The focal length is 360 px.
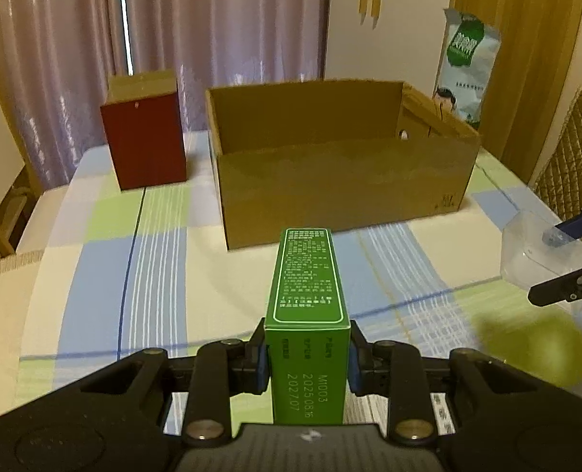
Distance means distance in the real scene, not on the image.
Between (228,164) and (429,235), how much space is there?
0.277m

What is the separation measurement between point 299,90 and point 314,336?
0.477 m

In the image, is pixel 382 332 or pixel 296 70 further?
pixel 296 70

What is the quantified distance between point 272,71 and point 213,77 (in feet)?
0.821

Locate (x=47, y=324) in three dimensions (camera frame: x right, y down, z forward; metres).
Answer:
(-0.273, 0.097, 0.322)

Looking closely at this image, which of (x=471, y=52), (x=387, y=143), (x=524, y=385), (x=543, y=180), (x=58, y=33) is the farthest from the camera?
(x=58, y=33)

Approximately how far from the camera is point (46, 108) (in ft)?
3.915

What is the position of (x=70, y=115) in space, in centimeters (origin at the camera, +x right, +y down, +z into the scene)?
(-94.6, -51.4, 125.6)

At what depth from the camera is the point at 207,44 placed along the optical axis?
1294 mm

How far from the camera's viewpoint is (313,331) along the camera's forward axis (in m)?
0.115

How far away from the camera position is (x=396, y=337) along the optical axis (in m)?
0.334

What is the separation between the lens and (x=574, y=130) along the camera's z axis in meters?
0.738

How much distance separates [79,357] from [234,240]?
218 millimetres

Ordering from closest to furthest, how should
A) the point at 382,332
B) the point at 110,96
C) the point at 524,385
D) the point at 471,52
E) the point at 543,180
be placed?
the point at 524,385
the point at 382,332
the point at 110,96
the point at 471,52
the point at 543,180

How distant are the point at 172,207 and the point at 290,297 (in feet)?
1.278

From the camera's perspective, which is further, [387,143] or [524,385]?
[387,143]

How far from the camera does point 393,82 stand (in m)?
0.543

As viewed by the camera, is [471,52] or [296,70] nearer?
[471,52]

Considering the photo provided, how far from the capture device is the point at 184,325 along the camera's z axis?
1.112 ft

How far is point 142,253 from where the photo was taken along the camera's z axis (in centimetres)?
41.2

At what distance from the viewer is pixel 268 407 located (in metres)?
0.278

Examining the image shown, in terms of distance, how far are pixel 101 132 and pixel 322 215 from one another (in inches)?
53.81

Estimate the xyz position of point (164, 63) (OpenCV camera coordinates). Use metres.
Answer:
(-0.531, -0.709, 1.293)
